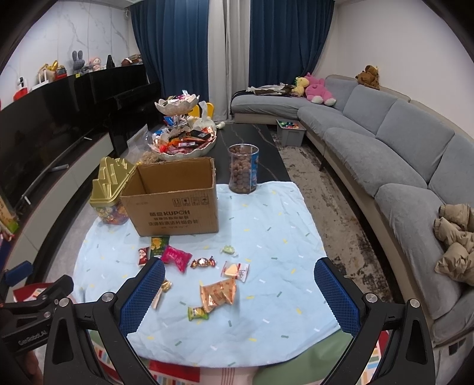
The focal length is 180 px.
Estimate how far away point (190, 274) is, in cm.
39.4
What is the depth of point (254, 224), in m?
0.508
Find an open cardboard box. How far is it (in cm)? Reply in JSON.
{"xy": [175, 201], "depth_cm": 39.4}
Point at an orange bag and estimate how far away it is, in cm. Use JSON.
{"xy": [218, 295], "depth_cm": 32.6}
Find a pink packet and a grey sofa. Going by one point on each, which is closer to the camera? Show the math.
Pink packet: pixel (176, 257), depth ≈ 39.5 cm
Grey sofa: pixel (385, 148), depth ≈ 100.1 cm
Comparison: 39.5 < 100.1
Answer: pink packet
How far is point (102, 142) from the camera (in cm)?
132.9
